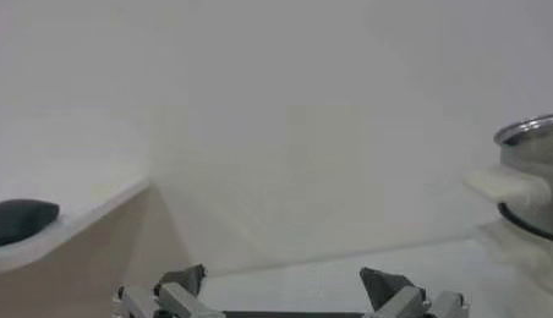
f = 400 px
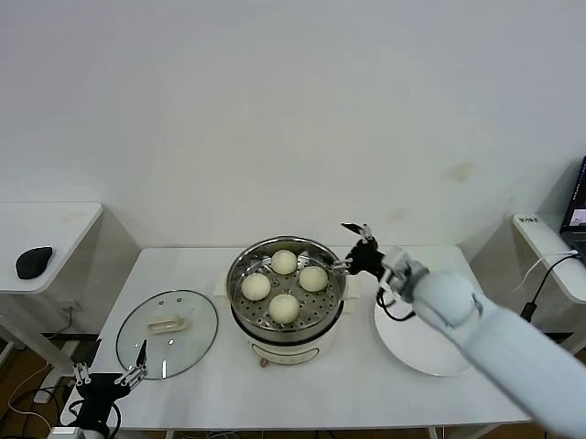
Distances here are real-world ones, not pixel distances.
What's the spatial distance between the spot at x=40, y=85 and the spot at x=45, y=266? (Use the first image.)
~34.6cm.
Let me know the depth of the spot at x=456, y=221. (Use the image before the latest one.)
~68.6cm.
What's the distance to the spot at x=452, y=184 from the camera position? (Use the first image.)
~67.4cm.
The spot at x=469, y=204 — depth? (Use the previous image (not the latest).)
~67.9cm.
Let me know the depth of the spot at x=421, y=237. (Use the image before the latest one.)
~69.5cm.
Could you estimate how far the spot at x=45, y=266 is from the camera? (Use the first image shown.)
~76.1cm.
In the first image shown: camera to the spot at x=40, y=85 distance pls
~68.7cm.
